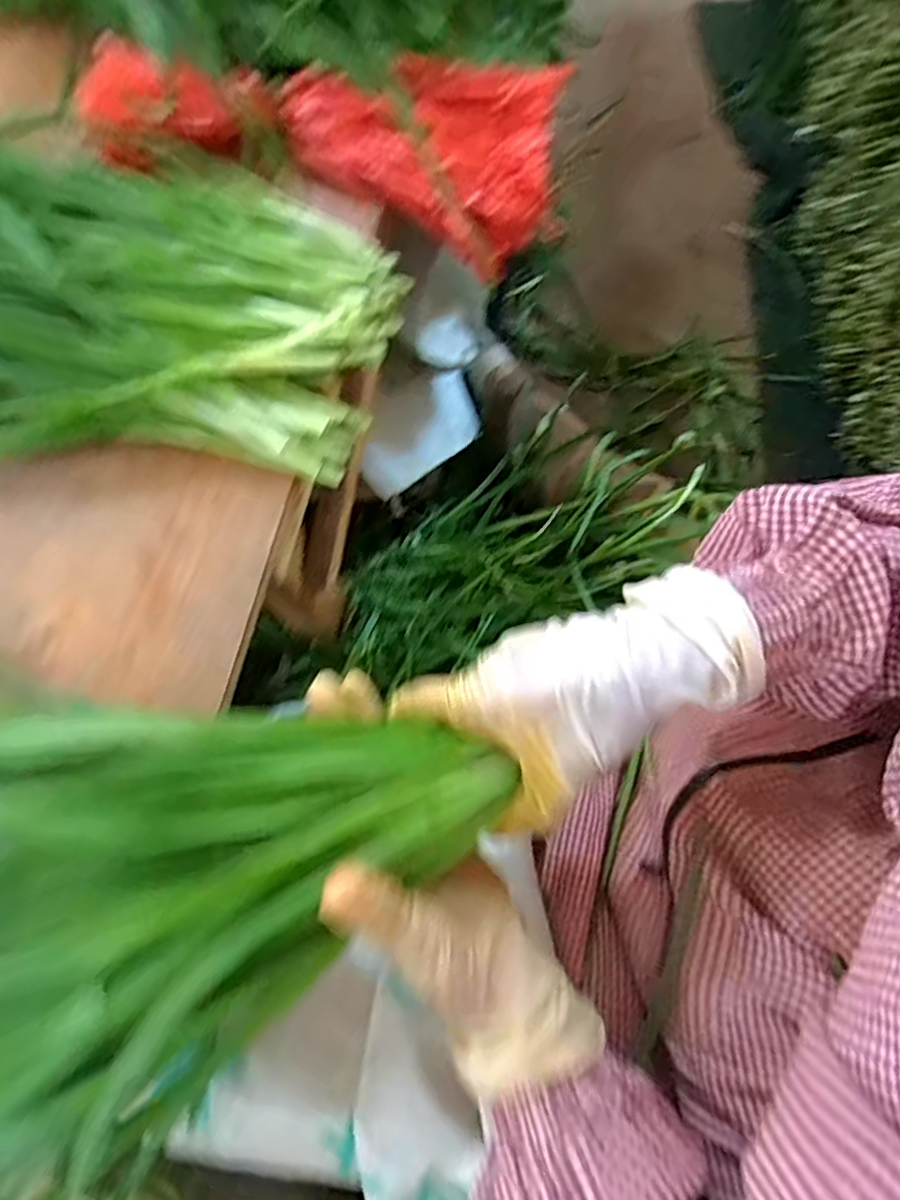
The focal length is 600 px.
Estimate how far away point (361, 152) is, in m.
0.396
